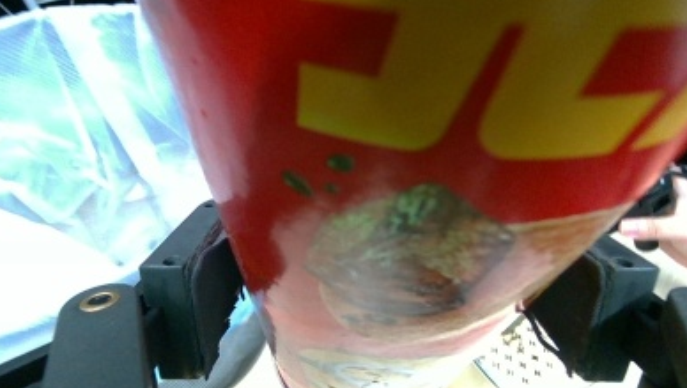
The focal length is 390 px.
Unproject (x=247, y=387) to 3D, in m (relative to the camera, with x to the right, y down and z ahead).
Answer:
(-0.092, 0.185, 0.362)

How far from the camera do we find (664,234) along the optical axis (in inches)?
13.93

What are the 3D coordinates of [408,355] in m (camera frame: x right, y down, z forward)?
(0.012, 0.030, 0.071)

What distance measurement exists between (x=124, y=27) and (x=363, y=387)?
287 millimetres

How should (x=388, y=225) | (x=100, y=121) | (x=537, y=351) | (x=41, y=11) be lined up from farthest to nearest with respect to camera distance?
1. (x=537, y=351)
2. (x=100, y=121)
3. (x=41, y=11)
4. (x=388, y=225)

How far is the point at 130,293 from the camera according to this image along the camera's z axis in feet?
0.221

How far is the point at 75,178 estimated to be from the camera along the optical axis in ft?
1.001

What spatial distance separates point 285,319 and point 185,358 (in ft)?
0.072

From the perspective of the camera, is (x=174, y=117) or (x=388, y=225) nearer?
(x=388, y=225)

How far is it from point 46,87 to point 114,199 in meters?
0.102

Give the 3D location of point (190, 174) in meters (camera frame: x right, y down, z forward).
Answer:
(-0.143, -0.018, 0.357)

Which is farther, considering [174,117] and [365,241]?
[174,117]

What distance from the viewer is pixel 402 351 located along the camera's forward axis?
0.228 ft

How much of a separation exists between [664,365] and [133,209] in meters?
0.380

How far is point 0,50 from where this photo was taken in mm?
249

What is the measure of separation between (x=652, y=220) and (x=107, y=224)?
49.8 centimetres

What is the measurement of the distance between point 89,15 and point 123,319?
0.279 m

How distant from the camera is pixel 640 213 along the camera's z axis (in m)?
0.370

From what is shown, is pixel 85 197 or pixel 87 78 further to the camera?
pixel 85 197

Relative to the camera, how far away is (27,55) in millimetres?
259

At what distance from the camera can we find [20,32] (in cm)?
25.1

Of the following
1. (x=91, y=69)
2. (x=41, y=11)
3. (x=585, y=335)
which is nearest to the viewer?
(x=585, y=335)

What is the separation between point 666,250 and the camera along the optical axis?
37.3 cm
